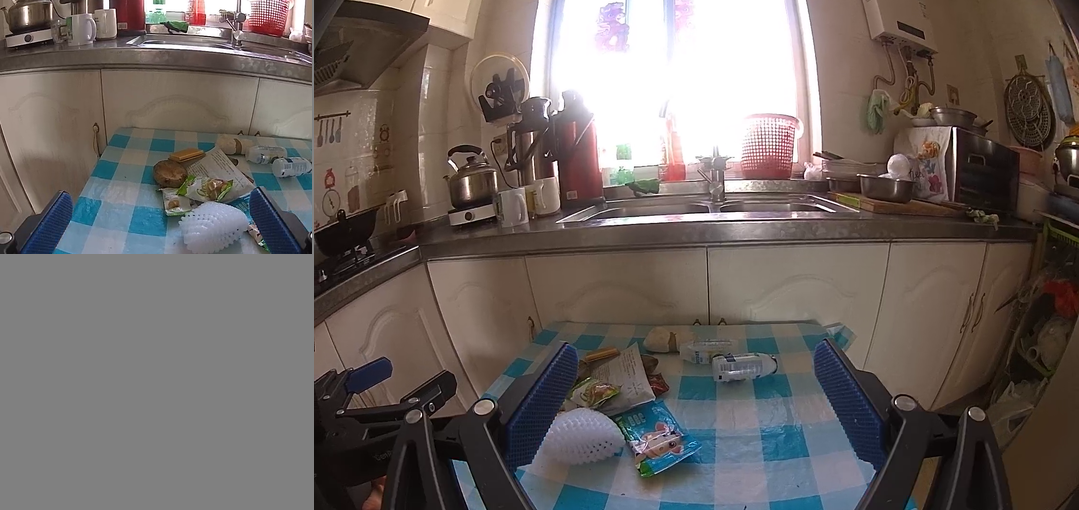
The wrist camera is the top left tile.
Prompt: Checking: how far is the spot at pixel <4, 127> from my camera right now in cm? Number only.
Response: 64.2

Prompt: How far away does the printed paper sheet at <219, 168> sit from the point where this was shot in cm? Number only.
Response: 38.5

Prompt: What depth does the camera see the spot at pixel <48, 40> at in cm? Number only.
Response: 73.6

Prompt: Is it the case that the spot at pixel <32, 155> is closer to the camera than the spot at pixel <305, 222>?
Response: no

